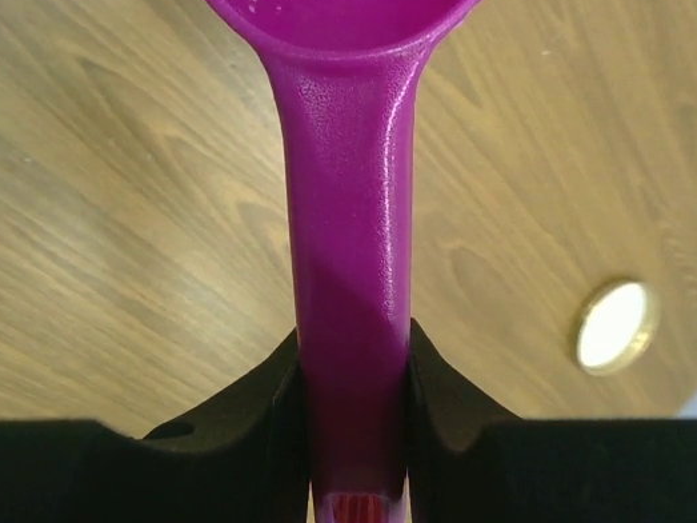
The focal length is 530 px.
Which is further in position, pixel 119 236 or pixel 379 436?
pixel 119 236

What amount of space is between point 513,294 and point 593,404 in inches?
6.79

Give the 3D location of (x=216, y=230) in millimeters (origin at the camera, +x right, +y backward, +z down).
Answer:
(-66, -269, -16)

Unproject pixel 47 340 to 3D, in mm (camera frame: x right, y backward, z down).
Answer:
(-144, -258, 38)

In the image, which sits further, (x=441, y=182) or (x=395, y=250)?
(x=441, y=182)

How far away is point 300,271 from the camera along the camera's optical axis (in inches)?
3.88

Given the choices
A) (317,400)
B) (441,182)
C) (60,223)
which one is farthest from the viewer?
(441,182)

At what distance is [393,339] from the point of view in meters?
0.10

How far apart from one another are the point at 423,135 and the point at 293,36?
219mm

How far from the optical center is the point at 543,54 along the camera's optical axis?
30.4 cm

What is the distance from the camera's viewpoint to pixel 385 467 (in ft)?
0.36

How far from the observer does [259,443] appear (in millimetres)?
73

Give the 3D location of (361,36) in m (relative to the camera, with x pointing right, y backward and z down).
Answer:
(0.002, -0.084, -0.036)

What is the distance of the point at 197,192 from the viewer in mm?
259

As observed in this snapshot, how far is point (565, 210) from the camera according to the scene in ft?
1.17

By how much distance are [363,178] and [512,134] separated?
25.5 cm

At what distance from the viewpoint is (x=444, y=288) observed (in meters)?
0.34

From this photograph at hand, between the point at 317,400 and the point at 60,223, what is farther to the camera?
the point at 60,223

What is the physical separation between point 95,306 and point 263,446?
0.22 metres

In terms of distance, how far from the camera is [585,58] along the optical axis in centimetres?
31.7

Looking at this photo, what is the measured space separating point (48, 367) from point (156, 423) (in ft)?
0.21

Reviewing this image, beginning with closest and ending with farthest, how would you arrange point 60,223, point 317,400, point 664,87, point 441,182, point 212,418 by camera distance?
point 212,418 < point 317,400 < point 60,223 < point 441,182 < point 664,87

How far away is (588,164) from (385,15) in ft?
1.02
